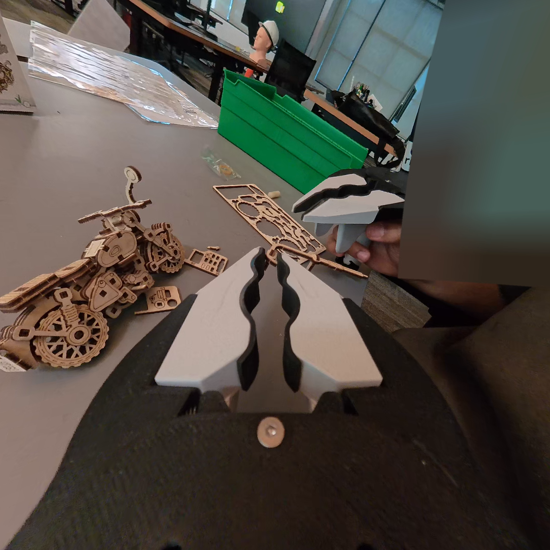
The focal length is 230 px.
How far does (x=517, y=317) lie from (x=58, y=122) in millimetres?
514

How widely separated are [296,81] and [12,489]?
3601 mm

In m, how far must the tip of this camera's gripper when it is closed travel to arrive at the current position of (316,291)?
0.061

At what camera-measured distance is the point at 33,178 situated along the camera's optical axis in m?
0.204

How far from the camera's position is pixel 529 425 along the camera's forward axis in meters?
0.138

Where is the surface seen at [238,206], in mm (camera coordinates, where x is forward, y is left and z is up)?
(324, 51, 96)

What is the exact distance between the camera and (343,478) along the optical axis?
44 mm

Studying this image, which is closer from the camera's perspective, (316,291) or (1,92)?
(316,291)

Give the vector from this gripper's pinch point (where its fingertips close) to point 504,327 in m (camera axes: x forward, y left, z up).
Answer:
(0.045, -0.197, -0.059)

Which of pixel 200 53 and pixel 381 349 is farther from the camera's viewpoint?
pixel 200 53

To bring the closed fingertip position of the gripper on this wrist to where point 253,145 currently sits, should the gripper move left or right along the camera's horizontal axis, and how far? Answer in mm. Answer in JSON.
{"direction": "left", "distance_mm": 43}

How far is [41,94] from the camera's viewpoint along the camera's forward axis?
0.966ft

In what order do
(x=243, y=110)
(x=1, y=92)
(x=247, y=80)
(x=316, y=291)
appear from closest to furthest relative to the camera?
(x=316, y=291), (x=1, y=92), (x=243, y=110), (x=247, y=80)

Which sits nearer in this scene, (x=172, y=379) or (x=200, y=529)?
(x=200, y=529)

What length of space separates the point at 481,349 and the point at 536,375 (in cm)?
4.7

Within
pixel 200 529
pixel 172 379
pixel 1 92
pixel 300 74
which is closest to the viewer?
pixel 200 529

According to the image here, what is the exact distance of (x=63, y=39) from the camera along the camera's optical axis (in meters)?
0.445

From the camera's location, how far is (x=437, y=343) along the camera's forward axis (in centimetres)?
24.7

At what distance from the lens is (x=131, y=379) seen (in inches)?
2.53

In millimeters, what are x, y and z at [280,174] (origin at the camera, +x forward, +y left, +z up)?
(462, -11, 201)

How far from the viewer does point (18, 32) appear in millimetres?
384

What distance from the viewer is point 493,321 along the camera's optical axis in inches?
8.35

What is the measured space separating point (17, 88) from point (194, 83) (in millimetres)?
4269

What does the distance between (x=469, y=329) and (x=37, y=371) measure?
0.359m

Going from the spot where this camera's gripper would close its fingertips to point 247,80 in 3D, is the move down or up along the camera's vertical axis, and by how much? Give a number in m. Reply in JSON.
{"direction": "up", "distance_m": 0.381}

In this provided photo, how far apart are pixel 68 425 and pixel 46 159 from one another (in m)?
0.249

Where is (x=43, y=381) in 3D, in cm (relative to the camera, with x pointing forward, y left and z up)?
(12.2, 12.2, -5.7)
